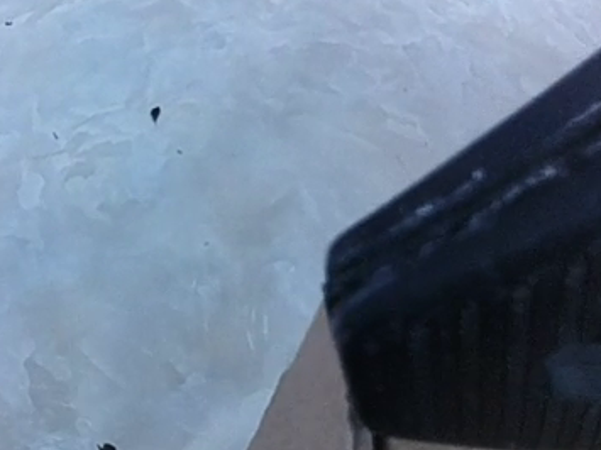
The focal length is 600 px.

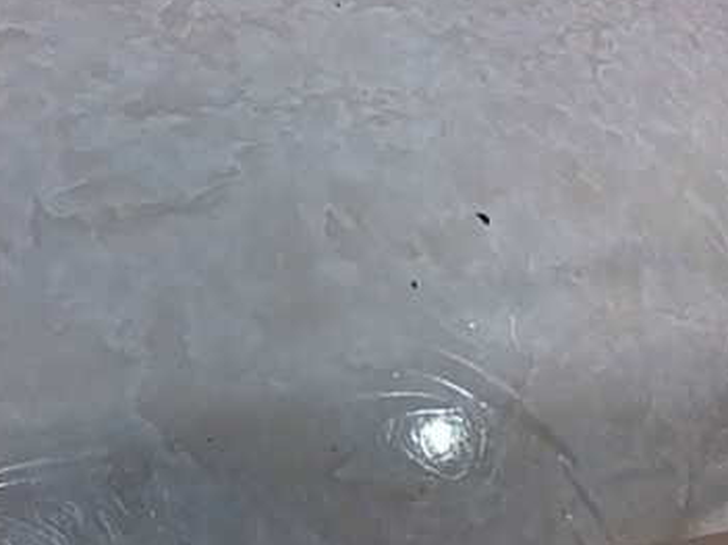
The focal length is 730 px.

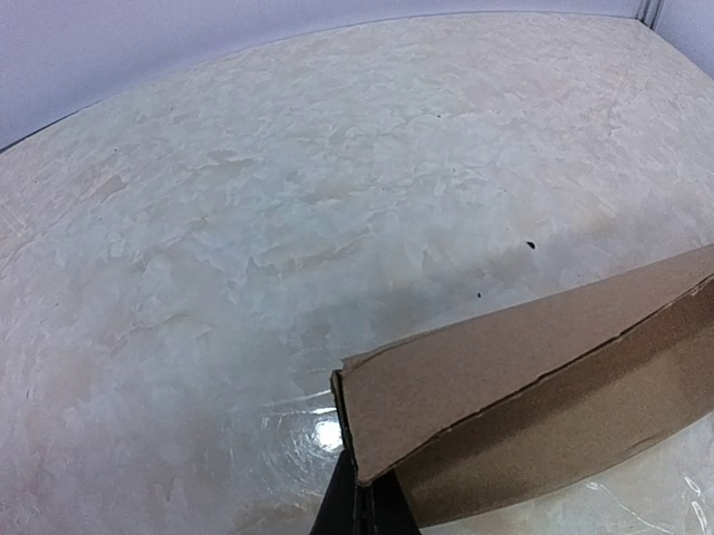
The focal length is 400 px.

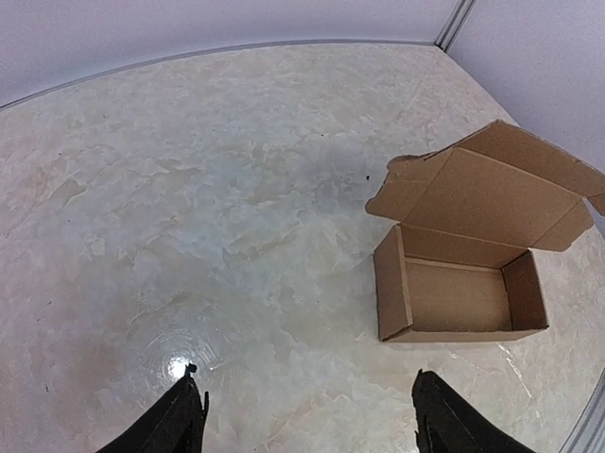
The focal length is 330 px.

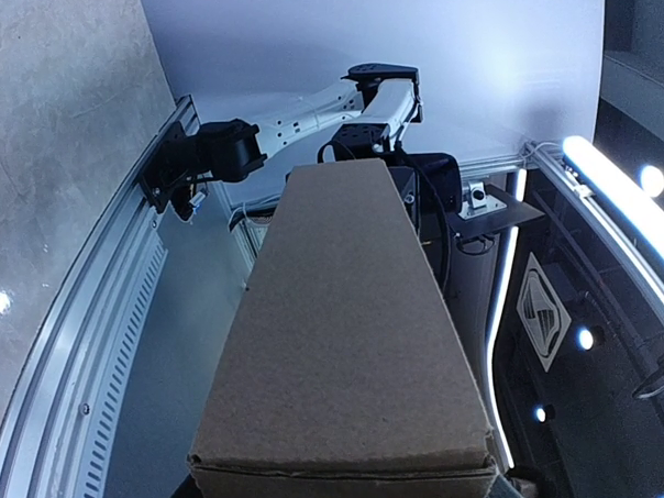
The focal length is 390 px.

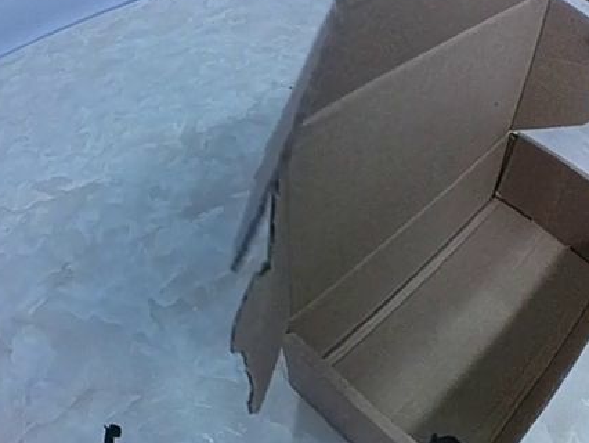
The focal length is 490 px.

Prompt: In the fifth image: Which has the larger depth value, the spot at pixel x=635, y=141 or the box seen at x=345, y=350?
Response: I think the spot at pixel x=635, y=141.

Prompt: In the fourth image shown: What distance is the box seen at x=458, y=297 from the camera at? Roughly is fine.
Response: 320 millimeters, roughly.

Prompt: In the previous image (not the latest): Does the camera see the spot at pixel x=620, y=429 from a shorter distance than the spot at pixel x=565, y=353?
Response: Yes.

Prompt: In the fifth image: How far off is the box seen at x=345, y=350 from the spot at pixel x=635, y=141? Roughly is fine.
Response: Around 3538 millimeters.

